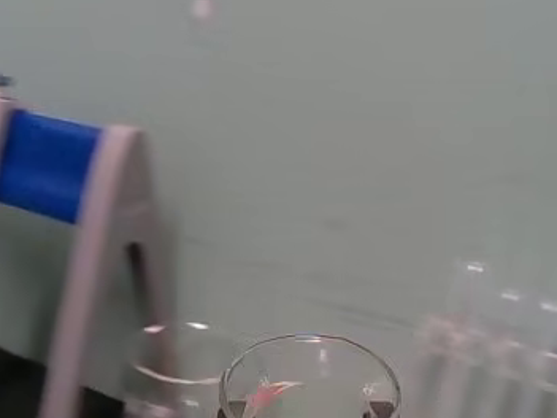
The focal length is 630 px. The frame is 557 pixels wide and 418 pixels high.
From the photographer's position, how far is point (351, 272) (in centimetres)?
45.8

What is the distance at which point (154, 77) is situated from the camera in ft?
1.657

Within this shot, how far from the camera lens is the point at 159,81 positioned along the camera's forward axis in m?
0.503

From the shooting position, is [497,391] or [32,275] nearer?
[497,391]

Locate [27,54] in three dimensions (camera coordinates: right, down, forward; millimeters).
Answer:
(-225, -138, 562)

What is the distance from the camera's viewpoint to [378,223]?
0.441 meters

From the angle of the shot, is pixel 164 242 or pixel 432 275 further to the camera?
pixel 164 242

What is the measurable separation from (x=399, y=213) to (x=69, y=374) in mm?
249

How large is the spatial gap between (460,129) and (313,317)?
7.03 inches

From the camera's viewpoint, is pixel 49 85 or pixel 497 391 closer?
pixel 497 391

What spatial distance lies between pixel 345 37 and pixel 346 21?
0.010 meters

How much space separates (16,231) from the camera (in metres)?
0.613

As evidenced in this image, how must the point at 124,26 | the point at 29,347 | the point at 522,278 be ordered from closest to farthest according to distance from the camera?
the point at 522,278
the point at 124,26
the point at 29,347

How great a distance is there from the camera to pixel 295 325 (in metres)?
0.487

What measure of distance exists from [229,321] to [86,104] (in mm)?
224

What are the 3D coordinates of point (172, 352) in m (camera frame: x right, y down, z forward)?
(-0.084, 0.113, 0.491)

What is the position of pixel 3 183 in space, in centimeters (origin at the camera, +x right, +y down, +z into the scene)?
(-19.9, -1.8, 45.3)

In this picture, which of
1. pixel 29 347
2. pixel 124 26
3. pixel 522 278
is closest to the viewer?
pixel 522 278

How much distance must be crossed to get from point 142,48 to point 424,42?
0.747 feet

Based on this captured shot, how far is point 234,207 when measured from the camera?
49.4 centimetres

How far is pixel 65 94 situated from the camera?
0.550m

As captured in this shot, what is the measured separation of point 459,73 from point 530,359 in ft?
0.612

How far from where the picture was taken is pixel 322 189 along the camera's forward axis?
0.457m
